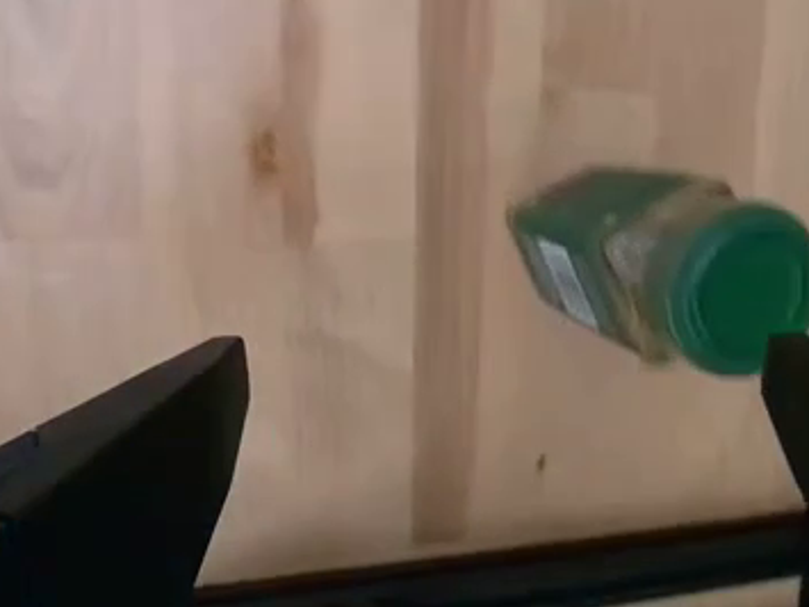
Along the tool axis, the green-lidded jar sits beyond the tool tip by 3 inches.
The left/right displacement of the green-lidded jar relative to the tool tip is 2 inches right.
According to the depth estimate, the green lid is 7 inches from the camera.
